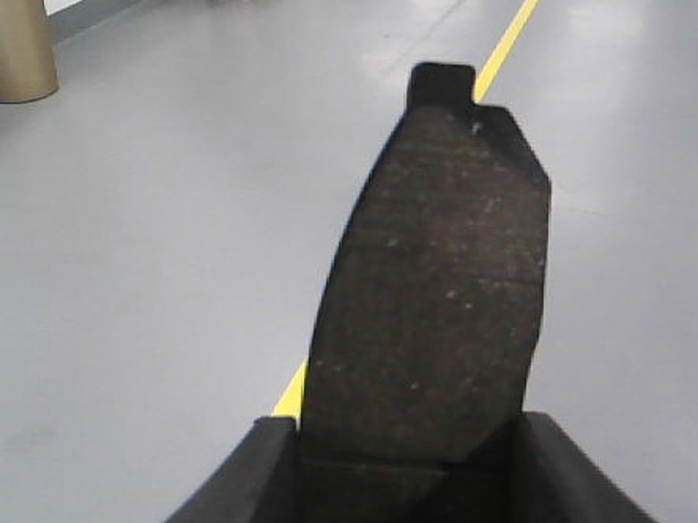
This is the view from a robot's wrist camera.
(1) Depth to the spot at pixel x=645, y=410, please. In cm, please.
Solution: Close to 148.3cm.
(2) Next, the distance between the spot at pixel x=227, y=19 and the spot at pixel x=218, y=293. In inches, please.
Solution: About 79.4in, straight-line.
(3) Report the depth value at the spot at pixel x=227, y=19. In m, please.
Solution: 3.470m from the camera.
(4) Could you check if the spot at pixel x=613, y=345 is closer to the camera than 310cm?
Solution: Yes.
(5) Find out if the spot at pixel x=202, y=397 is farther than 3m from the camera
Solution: No.
